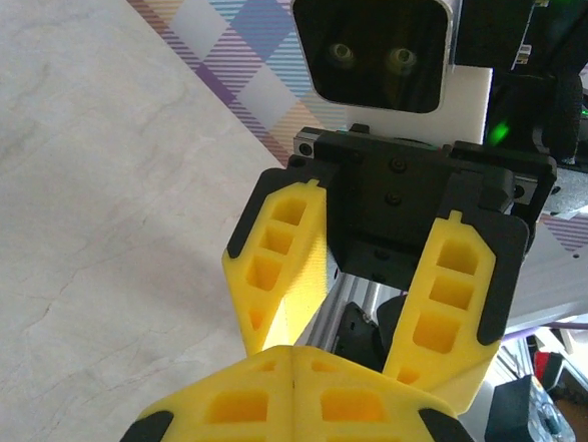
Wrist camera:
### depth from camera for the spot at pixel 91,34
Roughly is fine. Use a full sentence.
The z-distance from the camera to the spot at pixel 91,34 is 54cm.

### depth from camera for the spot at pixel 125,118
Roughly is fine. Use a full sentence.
The z-distance from the camera to the spot at pixel 125,118 is 50cm.

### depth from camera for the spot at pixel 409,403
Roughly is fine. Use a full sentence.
The z-distance from the camera to the spot at pixel 409,403 is 7cm.

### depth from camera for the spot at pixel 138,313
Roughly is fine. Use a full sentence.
The z-distance from the camera to the spot at pixel 138,313 is 37cm.

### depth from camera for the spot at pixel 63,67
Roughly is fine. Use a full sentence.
The z-distance from the camera to the spot at pixel 63,67 is 47cm.

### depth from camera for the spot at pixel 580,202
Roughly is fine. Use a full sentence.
The z-distance from the camera to the spot at pixel 580,202 is 21cm.

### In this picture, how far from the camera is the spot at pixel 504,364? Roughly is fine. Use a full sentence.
The spot at pixel 504,364 lies at roughly 87cm from the camera.

